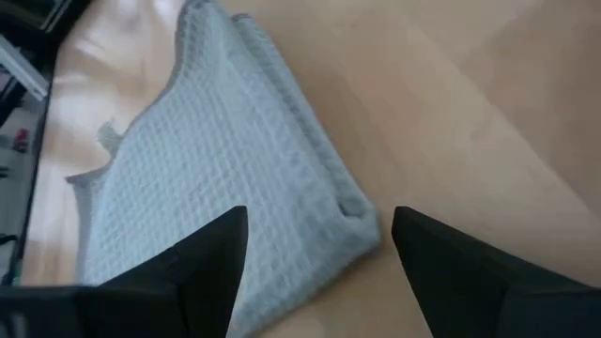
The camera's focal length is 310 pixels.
Find the depth of point column 30, row 176.
39.1 centimeters
Find the depth of point column 580, row 236.
8.0 centimeters
Find the depth of point column 526, row 272.
6.2 centimeters
Find the depth of point column 509, row 75.
10.0 centimeters
Find the depth of point column 101, row 86.
32.9 centimeters
Find the depth of point column 394, row 161.
11.5 centimeters
Distance, point column 101, row 86 to point column 30, row 176?
17.6 centimeters
What's the camera depth reading for point column 58, row 192?
32.2 centimeters
